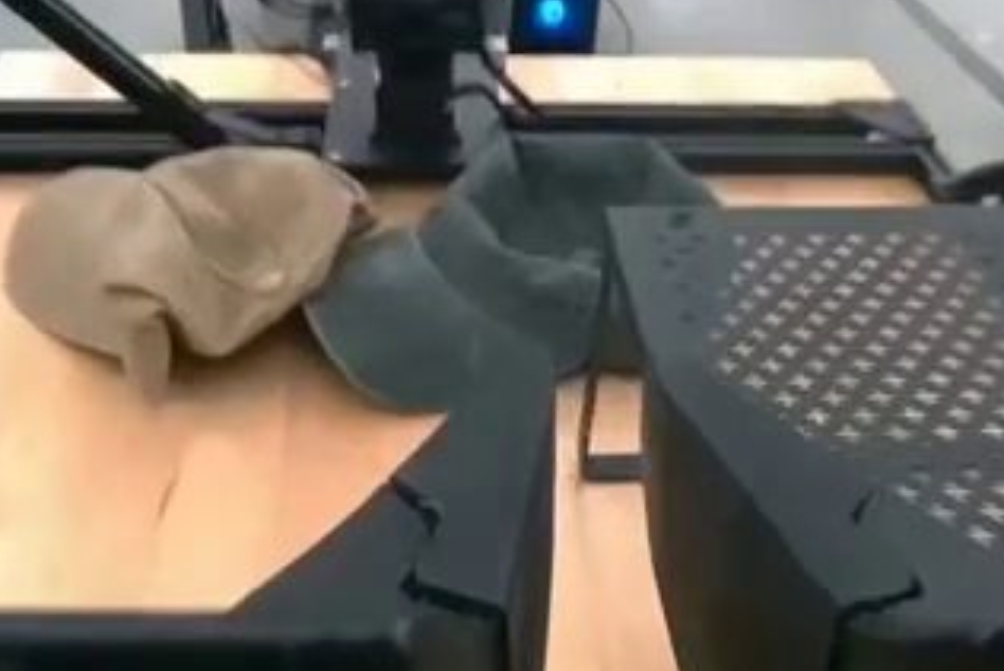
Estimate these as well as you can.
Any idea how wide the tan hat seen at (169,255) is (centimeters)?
17
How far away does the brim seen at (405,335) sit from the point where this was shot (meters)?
0.54
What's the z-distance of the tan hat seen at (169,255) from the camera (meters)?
0.52
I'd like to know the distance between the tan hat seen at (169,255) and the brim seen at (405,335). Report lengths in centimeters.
13
